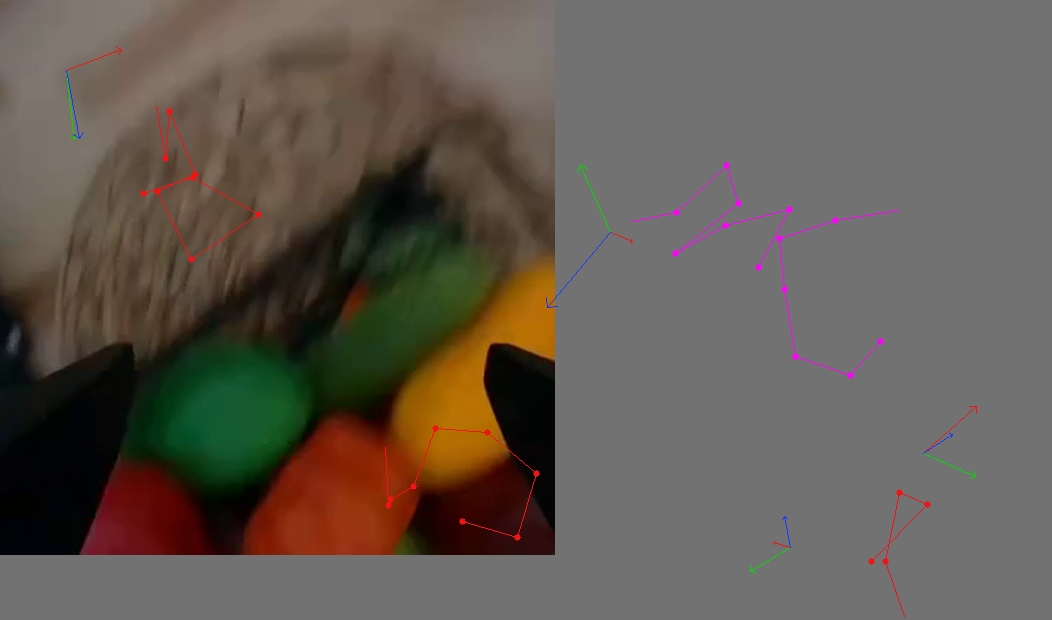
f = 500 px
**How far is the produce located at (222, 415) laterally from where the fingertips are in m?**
left: 0.031

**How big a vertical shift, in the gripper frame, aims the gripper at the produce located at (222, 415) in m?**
down: 0.069

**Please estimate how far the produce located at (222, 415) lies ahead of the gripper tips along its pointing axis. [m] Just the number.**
0.082

